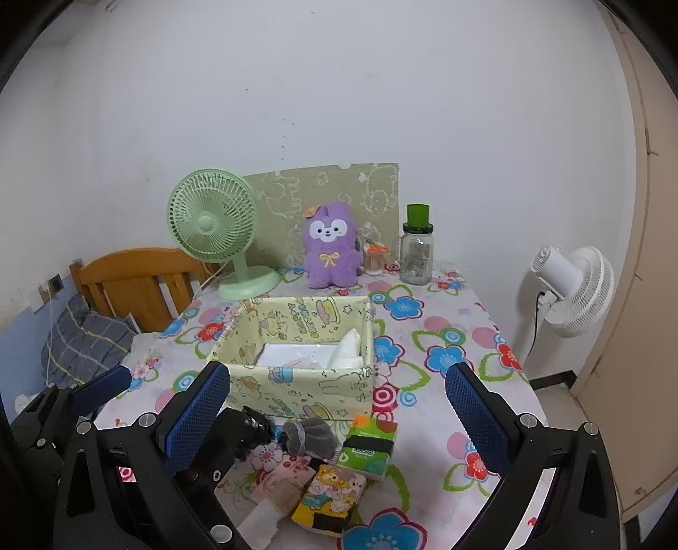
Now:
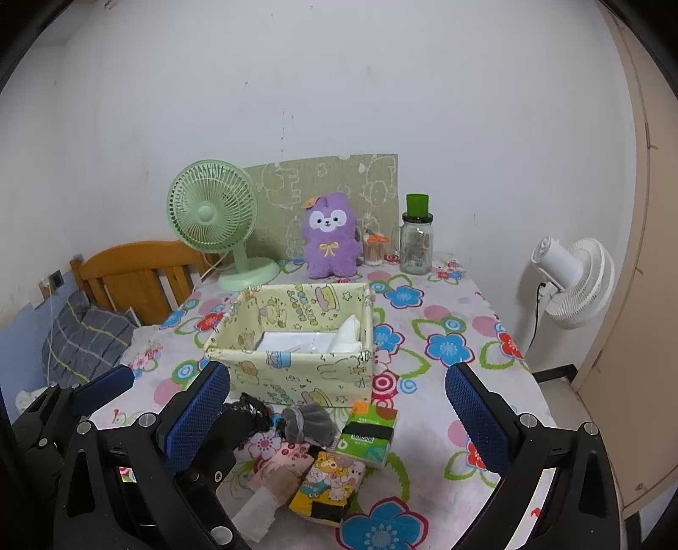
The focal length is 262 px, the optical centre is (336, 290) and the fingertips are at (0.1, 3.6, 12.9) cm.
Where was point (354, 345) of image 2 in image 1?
[354, 360]
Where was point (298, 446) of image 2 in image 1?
[300, 459]
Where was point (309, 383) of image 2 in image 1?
[310, 397]
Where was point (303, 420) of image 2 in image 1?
[305, 434]
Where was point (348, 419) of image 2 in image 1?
[349, 432]
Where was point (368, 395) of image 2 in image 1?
[369, 408]
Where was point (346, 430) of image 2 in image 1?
[347, 443]
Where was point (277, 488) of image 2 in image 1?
[280, 500]
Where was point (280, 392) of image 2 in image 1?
[281, 406]
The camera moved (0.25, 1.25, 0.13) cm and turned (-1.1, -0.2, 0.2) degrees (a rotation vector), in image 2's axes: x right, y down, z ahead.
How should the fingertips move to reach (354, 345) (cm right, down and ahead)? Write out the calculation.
Same point in image 1: (354, 360)
Lens distortion: too large to triangulate
Depth ≈ 29.6 cm
Right of the camera ≈ 2.0 cm
Down from the camera ≈ 6.4 cm
Offset = (right, down, depth) − fingertips = (2.0, 6.4, 29.6) − (0.1, 3.6, 12.9) = (1.9, 2.8, 16.7) cm
Would closing now pinch that exact spot? no
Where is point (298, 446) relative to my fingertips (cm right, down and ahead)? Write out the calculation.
Same point in image 1: (300, 459)
Lens distortion: too large to triangulate
Depth ≈ 25.3 cm
Right of the camera ≈ -4.3 cm
Down from the camera ≈ 17.6 cm
Offset = (right, down, depth) − fingertips = (-4.3, 17.6, 25.3) − (0.1, 3.6, 12.9) = (-4.4, 14.0, 12.4) cm
Would closing now pinch that exact spot? no
